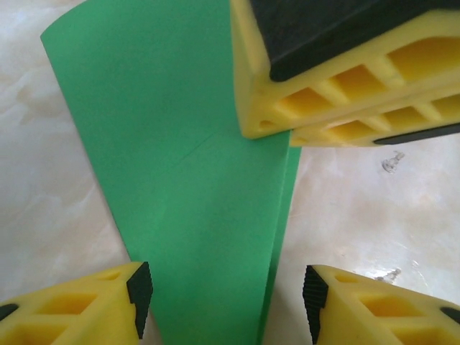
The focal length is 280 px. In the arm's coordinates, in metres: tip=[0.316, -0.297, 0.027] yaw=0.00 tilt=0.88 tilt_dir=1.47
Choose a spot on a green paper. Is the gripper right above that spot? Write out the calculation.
Green paper: at (197, 193)
Spot straight below the gripper: (226, 278)
Error right in the picture: about -0.011 m
Error up in the picture: about 0.029 m
Picture right, in the arm's axes = (cos(yaw), sin(yaw)) = (cos(0.00), sin(0.00)) = (1.000, 0.000)
Picture up, in the arm's axes = (-sin(yaw), cos(yaw)) = (0.000, 1.000)
Move = error right * picture right + error up * picture up = -0.011 * (1.000, 0.000) + 0.029 * (0.000, 1.000) = (-0.011, 0.029) m
Target = tip + move = (0.316, -0.297) + (-0.011, 0.029) = (0.305, -0.268) m
Distance to move = sqrt((-0.011)^2 + 0.029^2) = 0.031 m
Lined up (within 0.02 m)? 0.031 >= 0.02, so no
